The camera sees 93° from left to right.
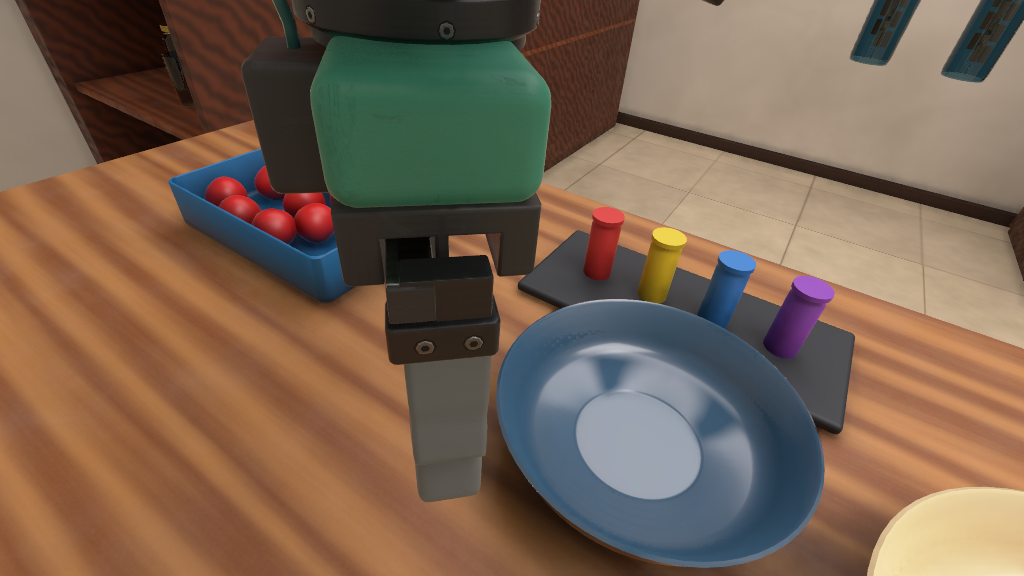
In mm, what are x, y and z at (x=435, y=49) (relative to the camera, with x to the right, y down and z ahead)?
(-17, -52, 105)

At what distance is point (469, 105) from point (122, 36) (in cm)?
183.5

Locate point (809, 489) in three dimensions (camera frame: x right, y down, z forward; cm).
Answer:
(15.7, 10.6, 25.6)

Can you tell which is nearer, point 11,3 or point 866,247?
point 11,3

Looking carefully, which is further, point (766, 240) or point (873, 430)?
point (766, 240)

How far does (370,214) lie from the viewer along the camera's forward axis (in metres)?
0.10

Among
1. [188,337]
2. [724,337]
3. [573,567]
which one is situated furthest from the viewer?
[188,337]

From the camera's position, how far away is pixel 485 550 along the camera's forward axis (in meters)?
0.27

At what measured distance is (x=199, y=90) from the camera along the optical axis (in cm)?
100.6

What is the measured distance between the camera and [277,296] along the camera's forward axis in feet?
1.39

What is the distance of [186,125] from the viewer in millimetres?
1156

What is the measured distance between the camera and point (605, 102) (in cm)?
283.5

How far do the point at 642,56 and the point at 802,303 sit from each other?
297.7cm

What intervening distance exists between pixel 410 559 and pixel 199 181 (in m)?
0.44

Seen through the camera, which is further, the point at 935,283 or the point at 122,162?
the point at 935,283

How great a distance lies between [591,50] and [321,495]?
2564mm

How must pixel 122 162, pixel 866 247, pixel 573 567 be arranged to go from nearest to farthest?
pixel 573 567, pixel 122 162, pixel 866 247

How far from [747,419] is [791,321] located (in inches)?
3.61

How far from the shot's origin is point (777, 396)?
312mm

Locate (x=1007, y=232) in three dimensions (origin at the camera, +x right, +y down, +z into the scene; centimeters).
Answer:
(235.1, -26.3, 229.8)

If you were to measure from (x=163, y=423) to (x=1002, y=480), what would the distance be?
555 mm

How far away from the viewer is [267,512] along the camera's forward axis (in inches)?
10.88

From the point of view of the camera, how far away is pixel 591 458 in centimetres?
30.8
